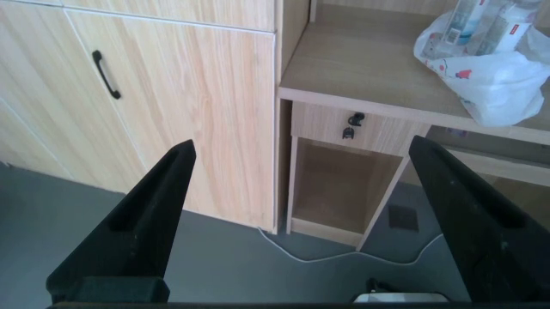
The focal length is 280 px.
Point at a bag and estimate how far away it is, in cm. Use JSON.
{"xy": [495, 81], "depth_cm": 44.6}
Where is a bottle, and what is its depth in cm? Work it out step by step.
Position in the image: (516, 16)
Opposite edges: (495, 19), (522, 35)
Size in the image = √((522 - 495)² + (35 - 19)²) = 31 px
Actual size ≈ 4.8 cm
Depth = focal length × actual size / size in the image = 280 × 4.8 / 31 = 43.4 cm
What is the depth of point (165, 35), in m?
0.52
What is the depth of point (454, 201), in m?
0.10
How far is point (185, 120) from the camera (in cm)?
66.3
